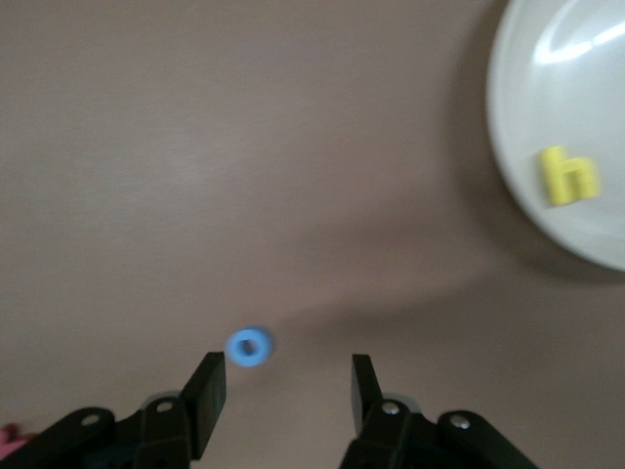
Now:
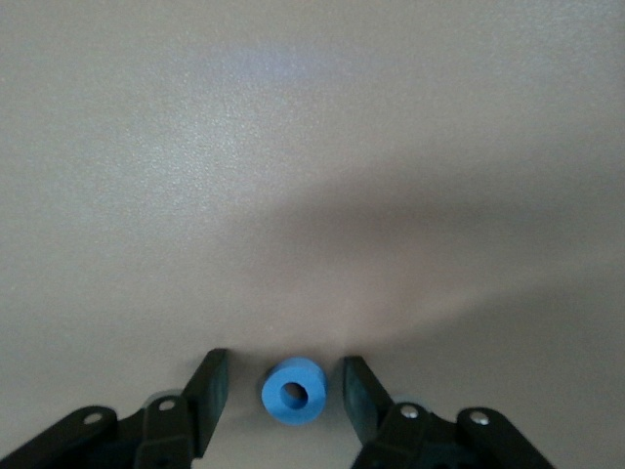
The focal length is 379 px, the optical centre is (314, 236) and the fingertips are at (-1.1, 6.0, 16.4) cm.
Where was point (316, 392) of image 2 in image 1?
[262, 345]
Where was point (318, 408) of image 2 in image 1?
[265, 356]
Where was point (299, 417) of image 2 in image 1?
[251, 361]
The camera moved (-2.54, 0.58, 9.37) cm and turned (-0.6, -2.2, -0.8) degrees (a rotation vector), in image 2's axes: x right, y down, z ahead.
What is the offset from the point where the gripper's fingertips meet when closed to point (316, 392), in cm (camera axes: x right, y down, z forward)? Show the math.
Match in image 1: (262, 345)
Lens distortion: small
Corrected for the turn = (262, 345) rotated by (0.6, 2.2, 0.8) degrees = (275, 340)
Shift in y = 340 - 392 = -52 px
Pixels from centre = 340 - 236 = 104 px
Depth = (focal length * move down - pixels from centre * move ahead) / shift = (379 * 0.58 - 104 * 9.37) / (-52) = (219.82 - 974.48) / (-52) = -754.66 / (-52) = 14.5 cm
Right of the camera = (x - centre x) * depth / focal length = (316 - 314) * 14.5 / 379 = 0.1 cm
Down from the camera = (y - centre y) * depth / focal length = (392 - 236) * 14.5 / 379 = 6.0 cm
Offset = (right, down, depth) - fingertips = (0.1, 6.0, 14.5) - (-1.1, 6.0, 16.4) = (1.2, 0.0, -1.9) cm
Would closing now pinch that exact spot? yes
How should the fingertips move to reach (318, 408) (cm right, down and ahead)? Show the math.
Match in image 1: (265, 356)
Lens distortion: small
Corrected for the turn = (265, 356) rotated by (0.6, 2.2, 0.8) degrees = (278, 351)
Shift in y = 351 - 408 = -57 px
Pixels from centre = 351 - 236 = 115 px
Depth = (focal length * move down - pixels from centre * move ahead) / shift = (379 * 0.58 - 115 * 9.37) / (-57) = (219.82 - 1077.55) / (-57) = -857.73 / (-57) = 15.0 cm
Right of the camera = (x - centre x) * depth / focal length = (318 - 314) * 15.0 / 379 = 0.2 cm
Down from the camera = (y - centre y) * depth / focal length = (408 - 236) * 15.0 / 379 = 6.8 cm
Offset = (right, down, depth) - fingertips = (0.2, 6.8, 15.0) - (-1.1, 6.0, 16.4) = (1.3, 0.8, -1.4) cm
Would closing now pinch that exact spot? yes
